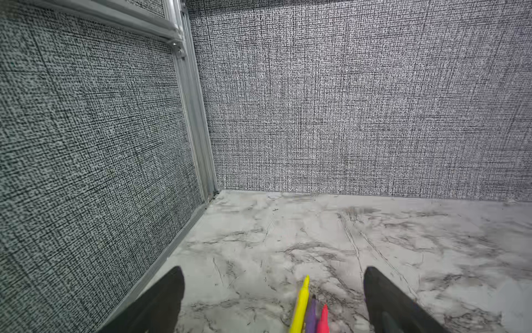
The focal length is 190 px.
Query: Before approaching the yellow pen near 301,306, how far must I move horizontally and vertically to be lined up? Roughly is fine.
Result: Right: 4 cm, down: 18 cm.
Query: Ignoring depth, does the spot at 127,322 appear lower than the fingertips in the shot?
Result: Yes.
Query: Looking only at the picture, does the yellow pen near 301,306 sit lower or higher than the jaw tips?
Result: Lower.
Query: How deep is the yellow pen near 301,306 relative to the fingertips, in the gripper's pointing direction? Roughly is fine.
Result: Roughly 8 cm.
